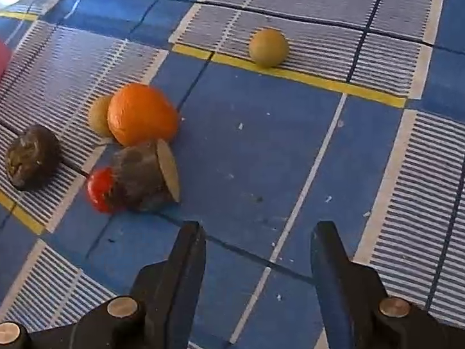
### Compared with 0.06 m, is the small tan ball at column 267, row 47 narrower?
Yes.

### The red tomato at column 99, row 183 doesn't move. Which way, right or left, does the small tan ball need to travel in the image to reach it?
left

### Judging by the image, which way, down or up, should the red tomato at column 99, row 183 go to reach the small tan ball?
up

